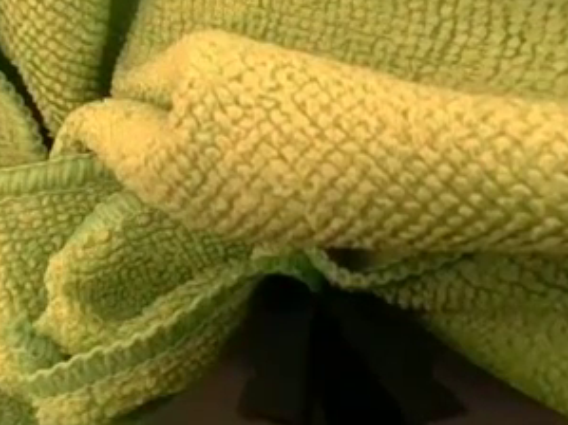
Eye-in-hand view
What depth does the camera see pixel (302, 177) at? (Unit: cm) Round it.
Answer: ~7 cm
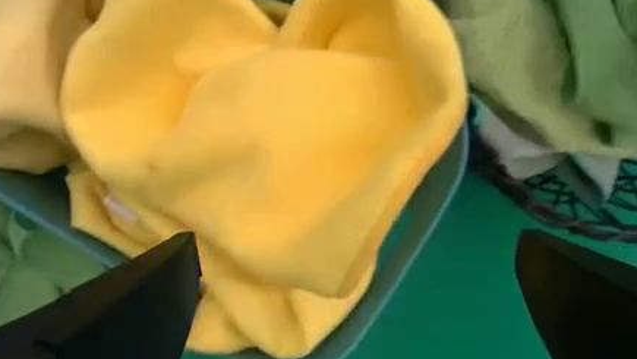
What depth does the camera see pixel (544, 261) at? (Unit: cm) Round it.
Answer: ~9 cm
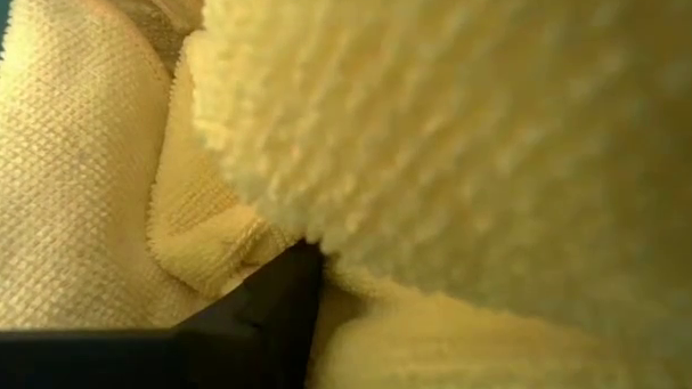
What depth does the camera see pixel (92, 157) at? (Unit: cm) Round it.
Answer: ~9 cm
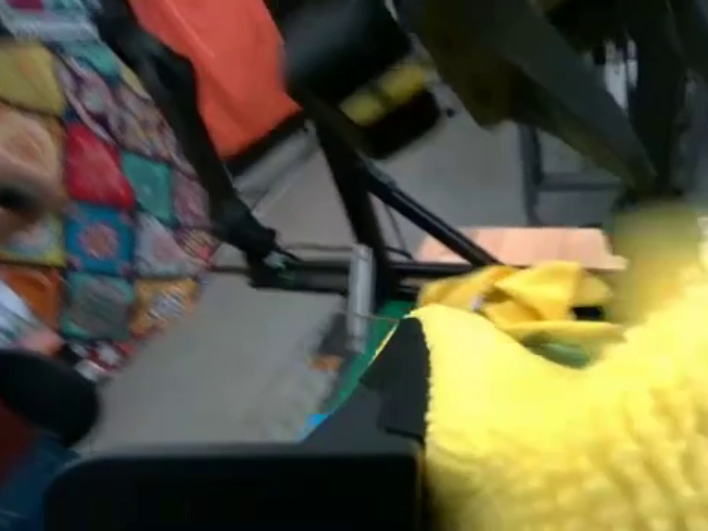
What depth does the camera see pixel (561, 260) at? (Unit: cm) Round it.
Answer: ~73 cm
